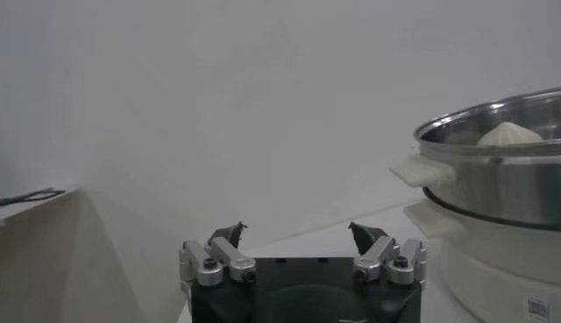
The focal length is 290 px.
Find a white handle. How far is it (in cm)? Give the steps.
Pixel: (422, 172)
Opposite edges: (391, 170), (454, 170)
Span in the image = 454 - 391 = 63 px
Actual span ≈ 6.8 cm
Distance = focal length × actual span / span in the image = 290 × 6.8 / 63 = 31.3 cm
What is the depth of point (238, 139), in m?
0.637
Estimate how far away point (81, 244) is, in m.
0.668
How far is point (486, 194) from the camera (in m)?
0.268
